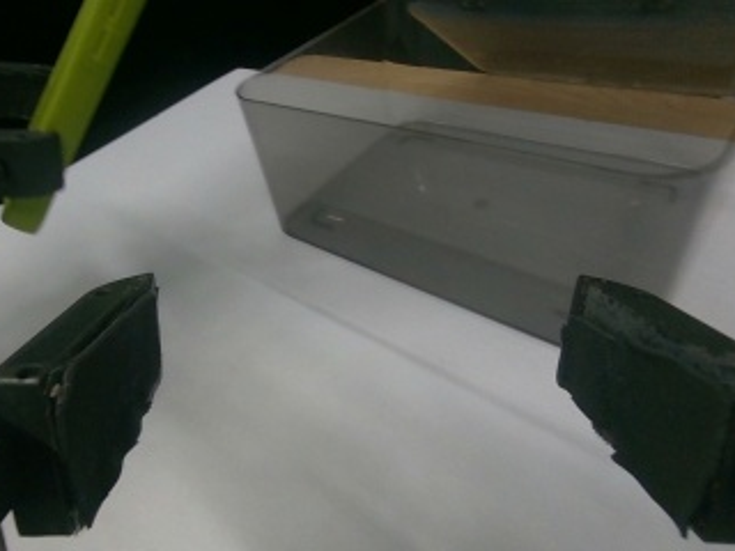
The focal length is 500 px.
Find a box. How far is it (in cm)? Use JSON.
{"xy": [426, 97], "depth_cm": 40.2}
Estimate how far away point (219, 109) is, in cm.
52.2
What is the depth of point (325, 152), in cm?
25.5
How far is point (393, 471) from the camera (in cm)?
20.5
